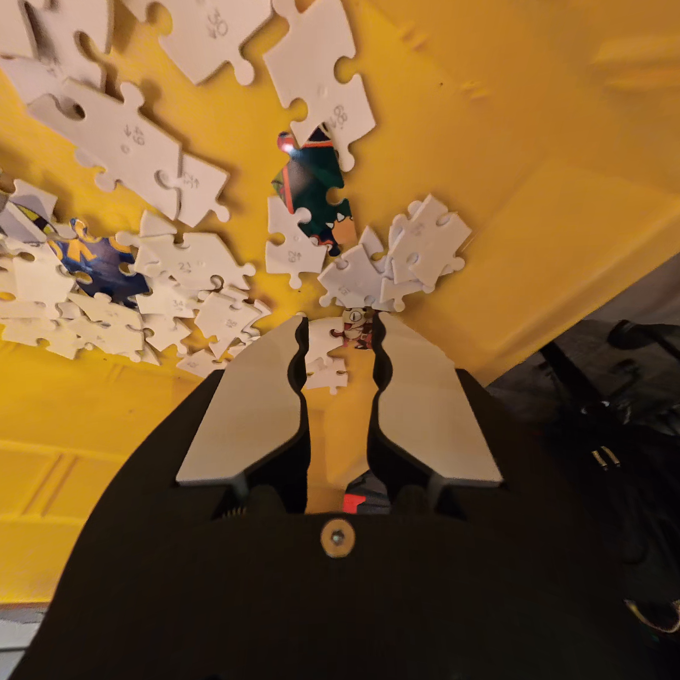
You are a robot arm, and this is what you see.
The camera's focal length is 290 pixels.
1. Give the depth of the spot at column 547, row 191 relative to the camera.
Approximately 3.8 inches
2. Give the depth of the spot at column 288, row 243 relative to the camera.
Approximately 4.5 inches
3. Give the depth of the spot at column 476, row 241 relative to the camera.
Approximately 4.6 inches
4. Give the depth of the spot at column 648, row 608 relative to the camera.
Approximately 27.1 inches
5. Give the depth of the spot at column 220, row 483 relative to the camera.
Approximately 2.4 inches
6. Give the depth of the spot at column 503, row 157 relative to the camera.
Approximately 3.9 inches
